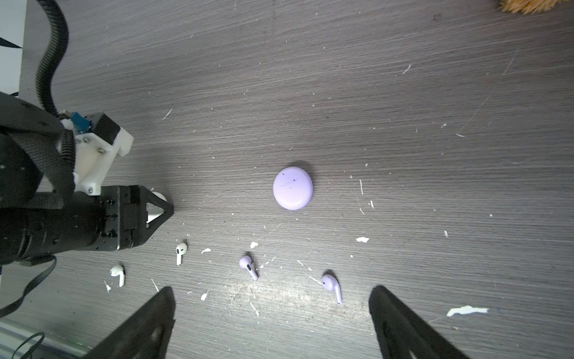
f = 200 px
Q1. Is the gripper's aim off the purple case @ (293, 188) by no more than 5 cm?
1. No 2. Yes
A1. 2.

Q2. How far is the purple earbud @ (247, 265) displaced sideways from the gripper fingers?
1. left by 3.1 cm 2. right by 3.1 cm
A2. 1.

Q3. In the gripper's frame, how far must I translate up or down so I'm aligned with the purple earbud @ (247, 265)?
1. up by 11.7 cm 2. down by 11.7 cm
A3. 2.

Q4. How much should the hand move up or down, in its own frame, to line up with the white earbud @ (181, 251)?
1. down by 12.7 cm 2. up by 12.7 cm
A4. 1.

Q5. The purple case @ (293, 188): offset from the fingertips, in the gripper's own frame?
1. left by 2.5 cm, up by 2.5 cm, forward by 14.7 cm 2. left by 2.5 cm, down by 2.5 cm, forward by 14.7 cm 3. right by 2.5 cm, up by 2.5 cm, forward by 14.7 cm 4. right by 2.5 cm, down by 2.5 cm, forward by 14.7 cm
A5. 4.

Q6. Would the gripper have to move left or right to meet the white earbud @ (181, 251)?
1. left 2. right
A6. 1.

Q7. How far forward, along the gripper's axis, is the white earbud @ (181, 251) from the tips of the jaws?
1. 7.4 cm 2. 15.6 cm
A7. 2.

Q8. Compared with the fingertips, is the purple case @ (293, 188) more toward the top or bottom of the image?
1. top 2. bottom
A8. 1.

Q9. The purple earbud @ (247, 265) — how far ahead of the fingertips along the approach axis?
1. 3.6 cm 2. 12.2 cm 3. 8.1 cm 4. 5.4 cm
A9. 2.

